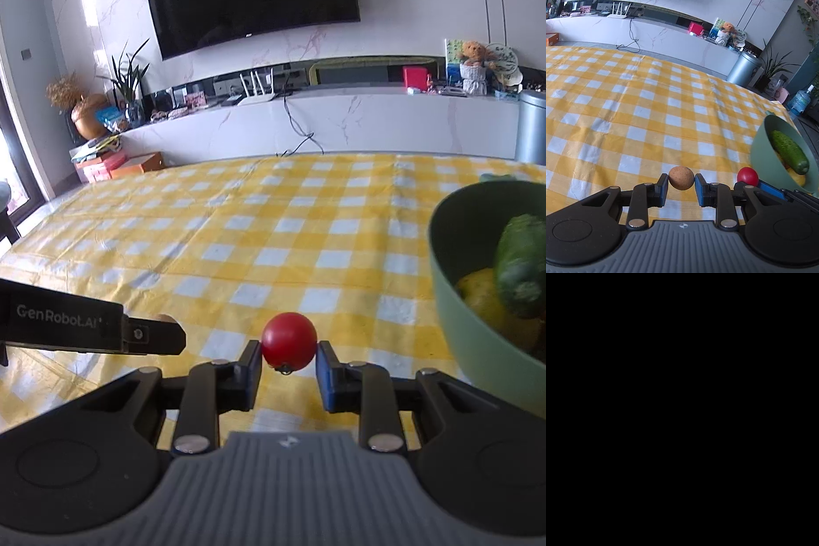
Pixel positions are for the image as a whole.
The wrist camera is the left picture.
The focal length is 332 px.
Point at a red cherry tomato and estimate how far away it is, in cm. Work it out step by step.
Pixel: (288, 339)
Edges: (275, 315), (301, 369)
Size in pixels = sqrt((301 - 275)^2 + (369 - 315)^2) = 60 px
True size: about 2.7 cm
Depth = focal length * true size / size in pixels = 332 * 2.7 / 60 = 14.9 cm
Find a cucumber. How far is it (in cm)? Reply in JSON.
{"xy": [526, 266], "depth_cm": 10.5}
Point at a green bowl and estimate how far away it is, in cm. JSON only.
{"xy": [462, 326], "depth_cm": 14.6}
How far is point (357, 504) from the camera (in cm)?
4.1
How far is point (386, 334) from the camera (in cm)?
23.3
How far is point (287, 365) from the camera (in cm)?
14.5
